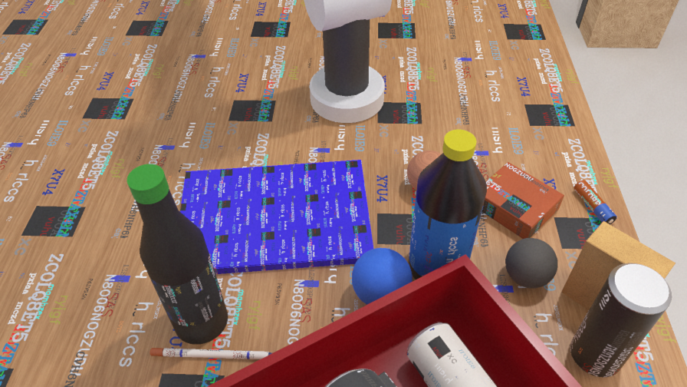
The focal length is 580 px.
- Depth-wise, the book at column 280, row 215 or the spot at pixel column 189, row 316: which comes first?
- The spot at pixel column 189, row 316
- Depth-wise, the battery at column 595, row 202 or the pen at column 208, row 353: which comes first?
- The pen
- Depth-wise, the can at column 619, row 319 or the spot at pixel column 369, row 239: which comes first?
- The can at column 619, row 319
